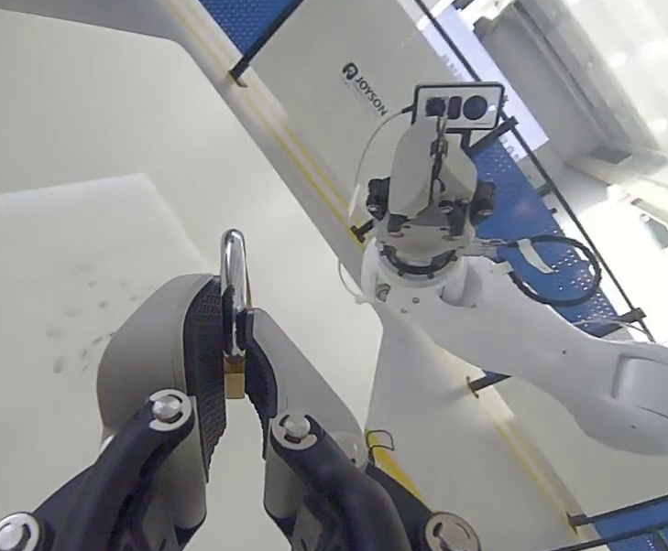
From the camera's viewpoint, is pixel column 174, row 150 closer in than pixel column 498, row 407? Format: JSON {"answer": true}
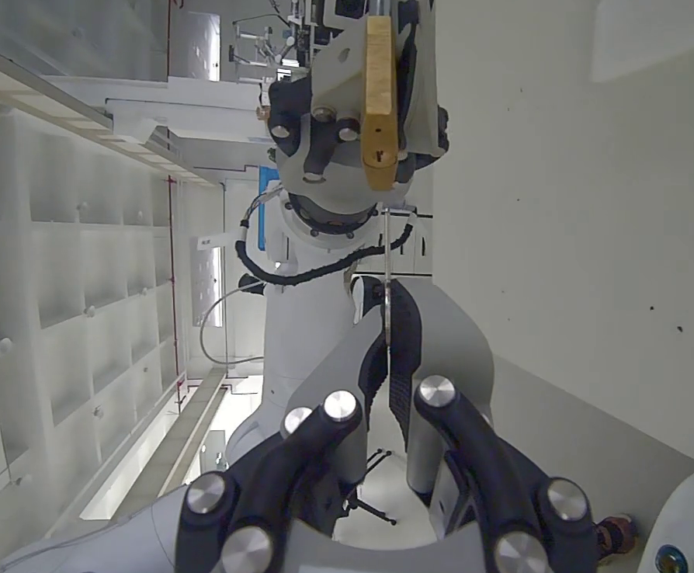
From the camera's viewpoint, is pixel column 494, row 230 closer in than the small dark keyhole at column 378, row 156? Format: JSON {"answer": false}
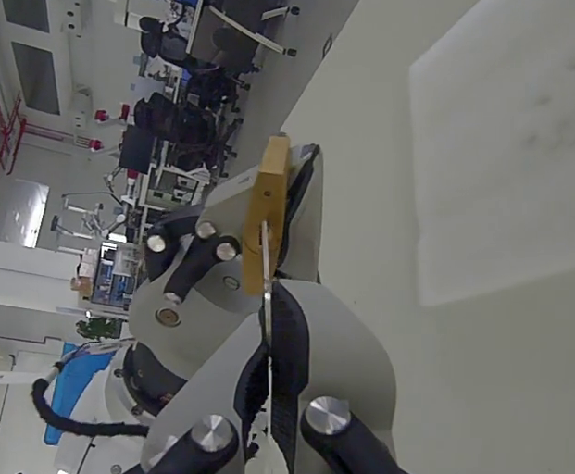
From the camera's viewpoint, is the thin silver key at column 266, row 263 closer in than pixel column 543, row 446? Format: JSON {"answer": true}
